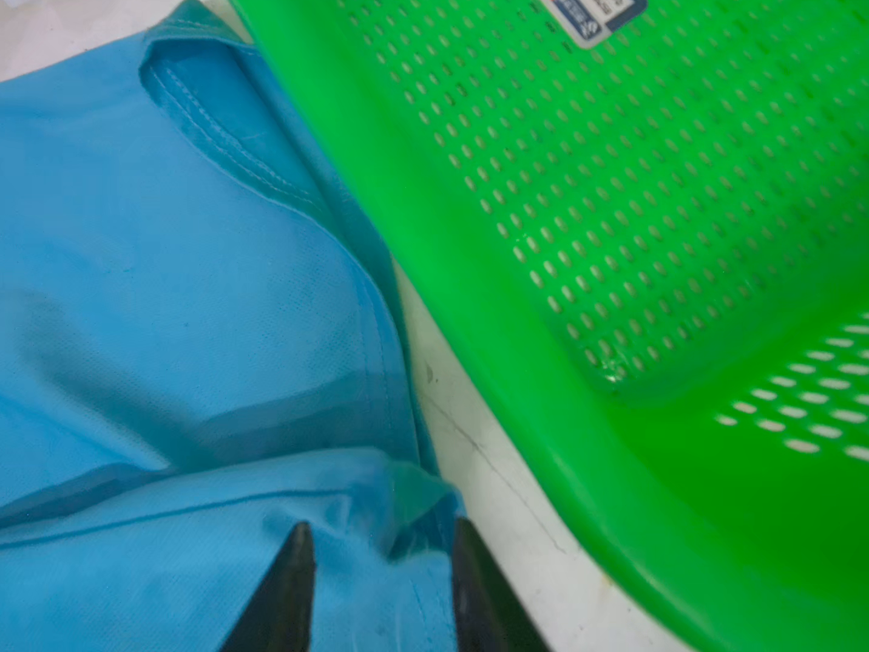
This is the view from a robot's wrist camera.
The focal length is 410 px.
the blue cloth near (104, 324) left/right of gripper	Left.
the bright green perforated plastic tray near (674, 218) left/right from fingers	11.5 centimeters right.
the bright green perforated plastic tray near (674, 218) up/down offset (gripper frame)	4.4 centimeters up.
